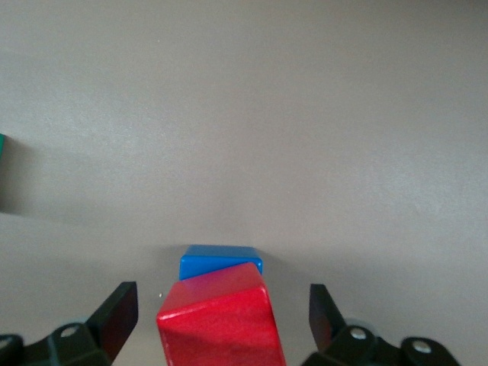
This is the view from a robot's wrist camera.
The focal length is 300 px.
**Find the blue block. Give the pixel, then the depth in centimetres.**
<220, 261>, 18.1cm

